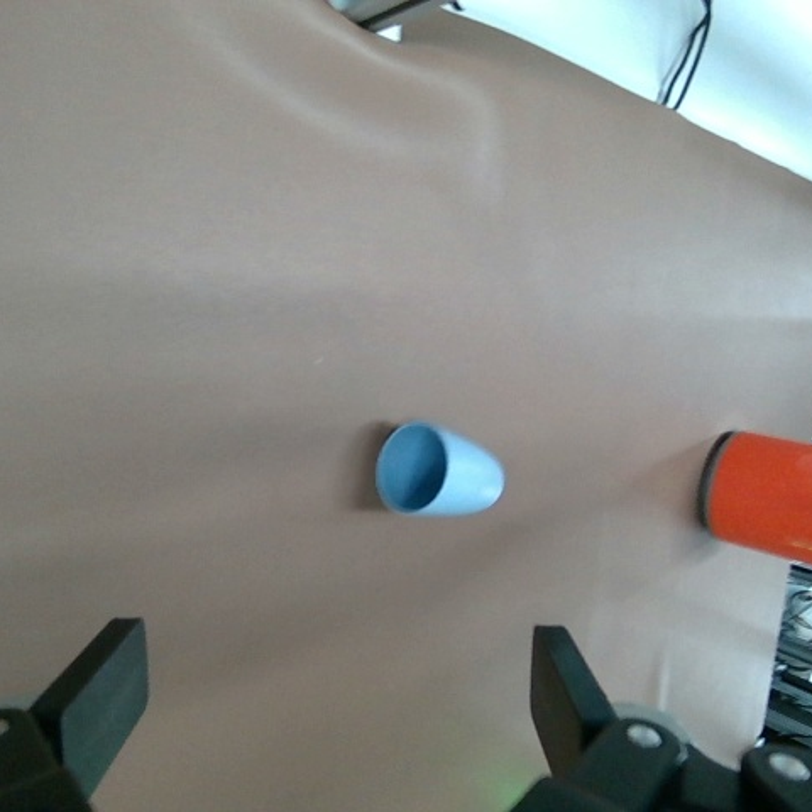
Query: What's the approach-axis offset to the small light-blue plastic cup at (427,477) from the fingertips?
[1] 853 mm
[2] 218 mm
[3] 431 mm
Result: 3
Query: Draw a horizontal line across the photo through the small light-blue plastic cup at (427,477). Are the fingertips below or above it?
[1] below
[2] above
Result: 1
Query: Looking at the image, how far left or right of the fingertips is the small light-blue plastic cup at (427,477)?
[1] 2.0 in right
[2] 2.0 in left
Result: 1
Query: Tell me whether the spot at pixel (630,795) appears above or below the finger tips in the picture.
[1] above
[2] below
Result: 2
